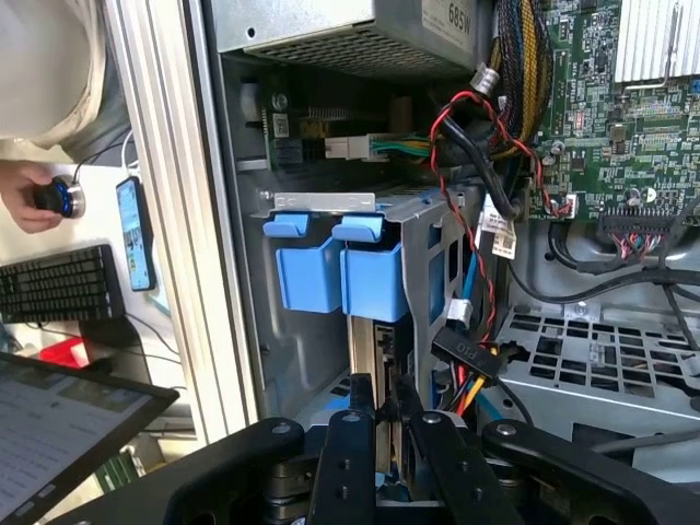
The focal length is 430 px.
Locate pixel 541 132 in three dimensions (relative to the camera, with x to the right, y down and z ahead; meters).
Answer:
(0.107, -0.075, 0.240)

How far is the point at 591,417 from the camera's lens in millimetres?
191

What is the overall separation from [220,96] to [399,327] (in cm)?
11.2

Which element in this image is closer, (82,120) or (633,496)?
(633,496)

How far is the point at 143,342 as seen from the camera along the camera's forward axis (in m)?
0.726

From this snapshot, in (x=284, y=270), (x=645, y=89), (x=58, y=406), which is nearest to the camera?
(x=284, y=270)

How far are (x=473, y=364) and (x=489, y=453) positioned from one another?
86mm

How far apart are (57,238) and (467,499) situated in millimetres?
897

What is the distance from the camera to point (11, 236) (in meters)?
0.861

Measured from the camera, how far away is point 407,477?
0.116 m

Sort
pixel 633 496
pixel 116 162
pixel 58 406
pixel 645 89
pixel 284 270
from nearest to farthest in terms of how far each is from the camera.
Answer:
pixel 633 496, pixel 284 270, pixel 645 89, pixel 58 406, pixel 116 162

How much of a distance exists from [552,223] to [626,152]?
0.052 m

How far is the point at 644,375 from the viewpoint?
20.1 centimetres

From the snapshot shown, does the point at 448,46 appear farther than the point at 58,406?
No

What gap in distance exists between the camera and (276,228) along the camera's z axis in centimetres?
16.7

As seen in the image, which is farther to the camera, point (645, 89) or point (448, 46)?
point (645, 89)

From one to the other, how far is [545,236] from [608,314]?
6.0 cm

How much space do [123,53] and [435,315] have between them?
0.414 meters

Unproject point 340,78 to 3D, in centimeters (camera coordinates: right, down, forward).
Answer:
(-0.5, -9.1, 20.6)

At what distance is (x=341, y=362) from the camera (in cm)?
26.2

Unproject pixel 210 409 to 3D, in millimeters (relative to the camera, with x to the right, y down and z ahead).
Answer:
(-168, 170, 516)

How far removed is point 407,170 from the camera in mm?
259

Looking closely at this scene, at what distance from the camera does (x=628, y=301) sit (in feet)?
0.836
